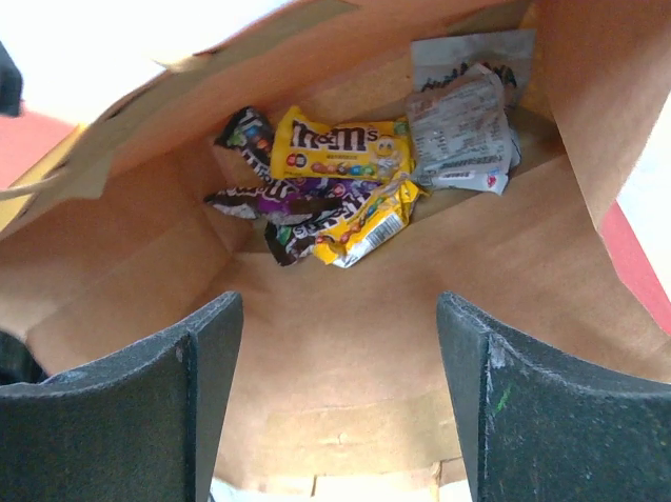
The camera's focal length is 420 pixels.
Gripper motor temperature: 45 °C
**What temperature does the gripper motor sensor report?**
45 °C

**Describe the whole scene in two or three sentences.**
The camera looks down into an open brown cardboard box with a small pile of candy packets and some clear or whitish wrappers near its far side. The packets are yellow, dark brown and purple. Two dark, textured gripper fingers reach in from the bottom corners of the view.

**What's the depth of the yellow packet located at (340, 151) in this frame in inches? Digits only.**
14.1

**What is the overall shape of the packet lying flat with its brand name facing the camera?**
Roughly rectangular

**Which of these is closer to the viewer: the spot at (199, 324) or the spot at (368, 182)?**
spot at (199, 324)

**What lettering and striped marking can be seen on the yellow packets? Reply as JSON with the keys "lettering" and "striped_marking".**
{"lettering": "m&m's", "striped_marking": "barcode"}

